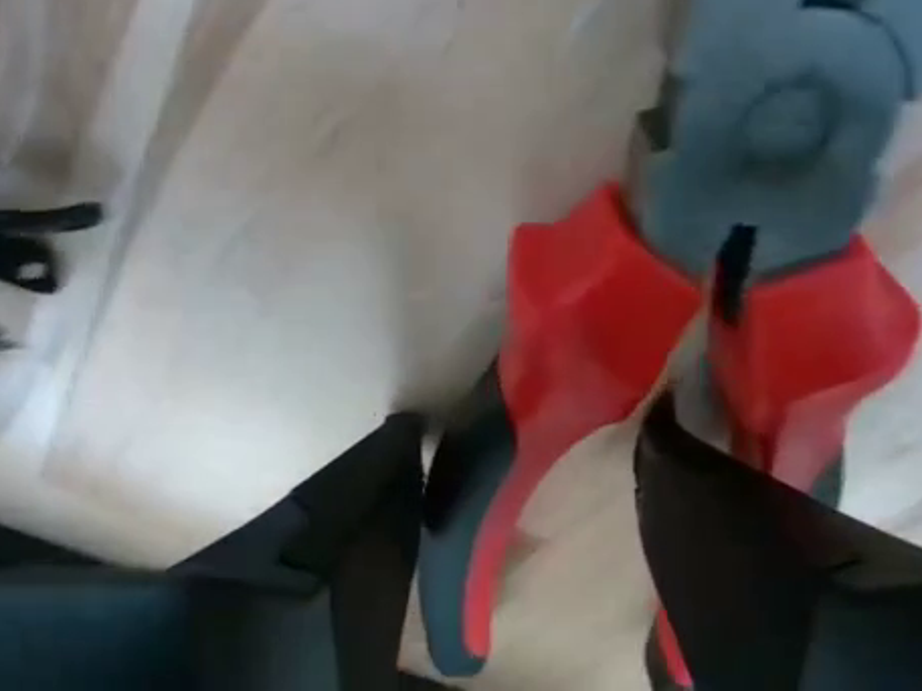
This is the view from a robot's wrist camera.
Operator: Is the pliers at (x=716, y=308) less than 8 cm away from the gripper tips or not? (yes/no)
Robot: yes
